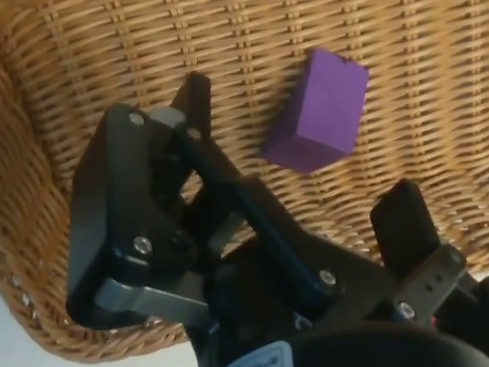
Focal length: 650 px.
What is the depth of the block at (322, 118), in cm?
31.4
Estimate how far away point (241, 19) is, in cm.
29.6
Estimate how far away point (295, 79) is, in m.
0.312
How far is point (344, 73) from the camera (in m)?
0.305
